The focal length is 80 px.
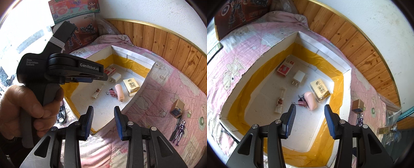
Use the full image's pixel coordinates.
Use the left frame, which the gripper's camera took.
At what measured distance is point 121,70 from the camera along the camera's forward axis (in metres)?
0.401

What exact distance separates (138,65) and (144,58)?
46 mm

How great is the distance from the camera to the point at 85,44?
0.712 metres

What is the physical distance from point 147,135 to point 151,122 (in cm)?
22.1

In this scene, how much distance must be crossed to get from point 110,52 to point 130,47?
311 mm

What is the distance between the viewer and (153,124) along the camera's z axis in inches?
8.61

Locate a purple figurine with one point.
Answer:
[180, 130]

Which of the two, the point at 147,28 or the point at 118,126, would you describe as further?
the point at 147,28

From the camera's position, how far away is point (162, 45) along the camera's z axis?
1.224ft

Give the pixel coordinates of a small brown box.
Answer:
(177,107)

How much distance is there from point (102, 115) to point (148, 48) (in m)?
0.579

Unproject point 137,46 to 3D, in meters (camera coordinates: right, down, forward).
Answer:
(0.291, -0.346, 0.562)

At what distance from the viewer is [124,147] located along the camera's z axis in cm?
19.3

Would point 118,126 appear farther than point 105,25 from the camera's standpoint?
No

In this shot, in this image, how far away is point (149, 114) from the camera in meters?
0.246

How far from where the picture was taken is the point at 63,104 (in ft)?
1.051

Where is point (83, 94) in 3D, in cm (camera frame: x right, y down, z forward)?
(-8.8, 3.2, 34.4)

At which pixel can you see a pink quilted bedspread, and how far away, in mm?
[162,90], 294 mm

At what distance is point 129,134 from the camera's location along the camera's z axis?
6.6 centimetres
